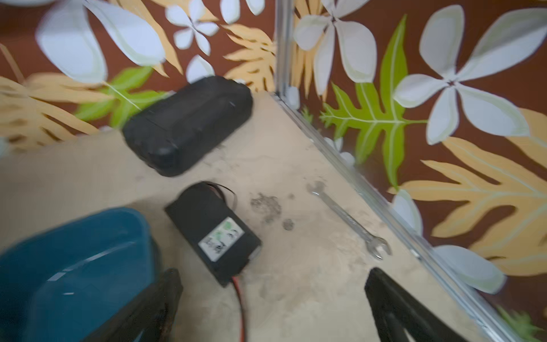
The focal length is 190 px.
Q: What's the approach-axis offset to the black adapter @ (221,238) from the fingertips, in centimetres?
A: Looking down the gripper's axis, the fingertips are behind the black adapter @ (221,238) by 12.7 cm.
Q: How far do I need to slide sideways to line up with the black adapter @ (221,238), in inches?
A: In the left-right direction, the black adapter @ (221,238) is displaced from the claw by 2.7 in left.
